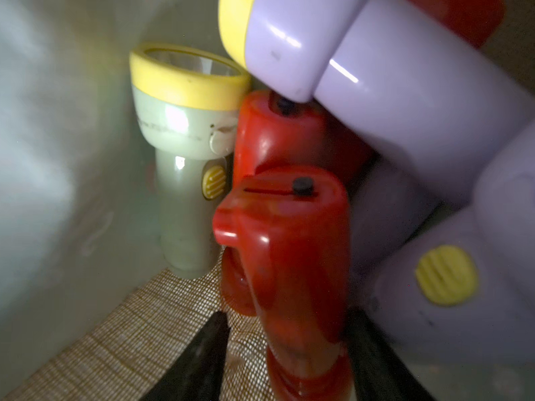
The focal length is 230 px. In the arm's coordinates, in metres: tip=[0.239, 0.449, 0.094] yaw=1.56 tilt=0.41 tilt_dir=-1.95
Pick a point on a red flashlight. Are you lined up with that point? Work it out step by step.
Red flashlight: pixel (291, 243)
Where the gripper would land: (291, 325)
Offset right in the image ≈ 0.006 m
Offset up in the image ≈ 0.047 m
Image right, in the arm's axes = (cos(yaw), sin(yaw)) = (cos(1.56), sin(1.56)) = (0.011, 1.000)
Image up, in the arm's axes = (-sin(yaw), cos(yaw)) = (-1.000, 0.011)
Move = offset right × image right + offset up × image up = 0.006 × (0.011, 1.000) + 0.047 × (-1.000, 0.011) = (-0.047, 0.007) m
New position = tip + move = (0.239, 0.449) + (-0.047, 0.007) = (0.192, 0.456) m
Distance to move = √((-0.047)² + 0.007²) = 0.048 m
Lined up (within 0.02 m)? 0.048 ≥ 0.02, so no
